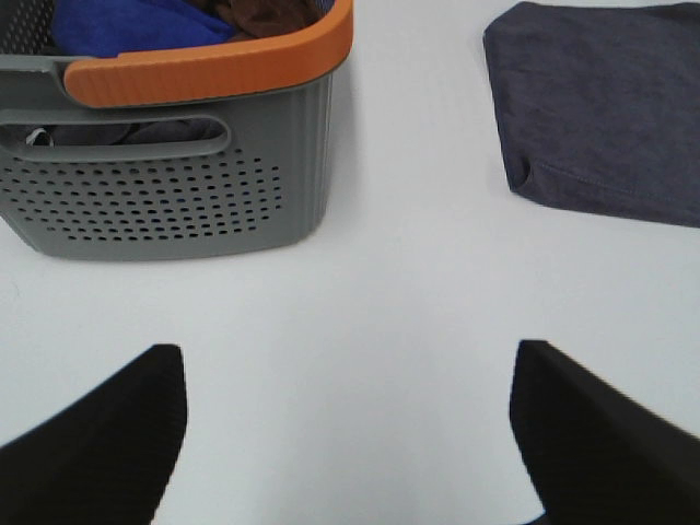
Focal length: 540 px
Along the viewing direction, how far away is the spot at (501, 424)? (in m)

0.358

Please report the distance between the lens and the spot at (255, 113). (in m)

0.294

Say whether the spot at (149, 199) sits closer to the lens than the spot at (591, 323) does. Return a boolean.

True

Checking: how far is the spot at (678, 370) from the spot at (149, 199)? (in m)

0.382

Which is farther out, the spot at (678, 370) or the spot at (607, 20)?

spot at (607, 20)

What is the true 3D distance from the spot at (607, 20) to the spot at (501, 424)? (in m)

0.495

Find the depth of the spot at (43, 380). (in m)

0.362

